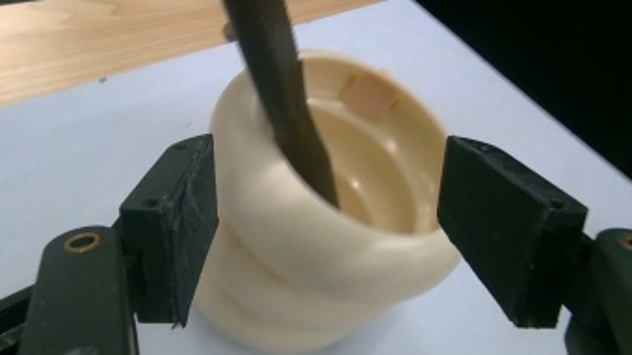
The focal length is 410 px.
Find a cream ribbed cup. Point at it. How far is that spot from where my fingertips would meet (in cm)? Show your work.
Where the fingertips would meet: at (324, 167), depth: about 11.2 cm
Cream ribbed cup: at (313, 244), depth: about 11.4 cm
Forward = object depth - fingertip depth = 11.4 - 11.2 = 0.2 cm
Right of the fingertips: about -0.3 cm
Down from the fingertips: about 2.2 cm
Total distance = sqrt(forward^2 + right^2 + down^2) = sqrt(0.2^2 + (-0.3)^2 + 2.2^2) = 2.2 cm
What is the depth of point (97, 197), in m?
0.196
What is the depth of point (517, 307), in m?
0.075
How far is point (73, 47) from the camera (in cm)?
27.6
